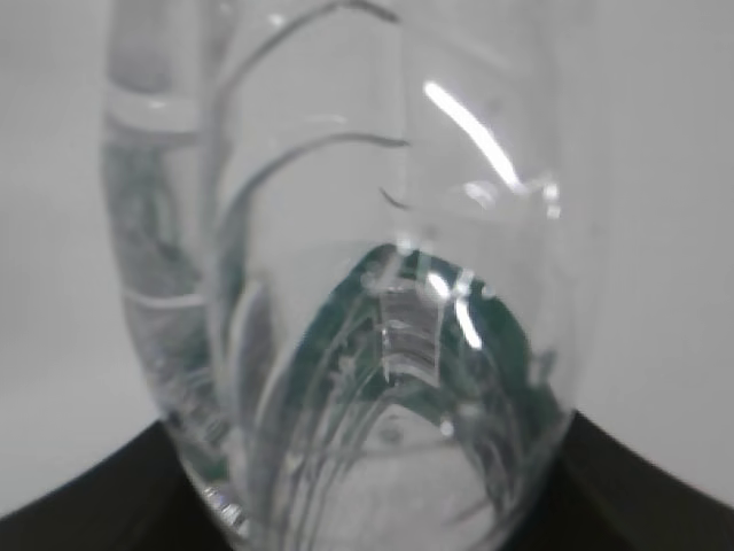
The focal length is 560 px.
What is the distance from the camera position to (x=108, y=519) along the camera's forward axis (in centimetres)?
6.4

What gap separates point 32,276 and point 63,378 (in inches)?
2.24

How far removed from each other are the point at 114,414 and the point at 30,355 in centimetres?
7.6

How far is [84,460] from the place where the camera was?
0.295 metres

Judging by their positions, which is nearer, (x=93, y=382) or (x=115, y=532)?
(x=115, y=532)

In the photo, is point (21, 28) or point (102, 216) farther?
point (102, 216)

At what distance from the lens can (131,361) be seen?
1.039ft

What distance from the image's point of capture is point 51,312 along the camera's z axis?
0.846 feet

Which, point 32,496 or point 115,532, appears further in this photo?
point 32,496

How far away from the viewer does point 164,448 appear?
8.2cm

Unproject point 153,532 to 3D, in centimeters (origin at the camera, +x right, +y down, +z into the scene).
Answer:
(-2.5, 3.2, 6.5)

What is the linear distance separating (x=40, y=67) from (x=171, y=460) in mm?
212

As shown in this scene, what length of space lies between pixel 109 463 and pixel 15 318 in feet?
0.650

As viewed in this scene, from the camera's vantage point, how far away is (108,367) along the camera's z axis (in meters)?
0.300

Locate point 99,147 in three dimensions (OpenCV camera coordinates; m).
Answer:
(-0.128, -0.051, 0.269)

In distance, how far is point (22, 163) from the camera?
0.229 m

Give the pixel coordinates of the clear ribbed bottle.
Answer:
(367, 288)

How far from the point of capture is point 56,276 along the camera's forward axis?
257 millimetres
